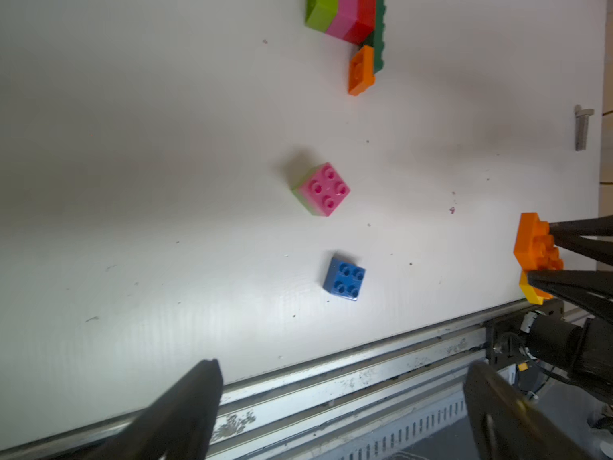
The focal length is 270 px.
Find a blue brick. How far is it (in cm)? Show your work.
Location: (345, 276)
Edge pixels: (327, 274), (360, 285)
Size in the image = √((360 - 327)² + (285 - 274)²) = 35 px
True size ≈ 3.5 cm
Depth = focal length · true size / size in the image = 270 · 3.5 / 35 = 27.0 cm
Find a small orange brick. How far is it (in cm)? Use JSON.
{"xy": [361, 63], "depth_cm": 25.0}
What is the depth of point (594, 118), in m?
0.494
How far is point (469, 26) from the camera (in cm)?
34.1
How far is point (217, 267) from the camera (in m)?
0.224
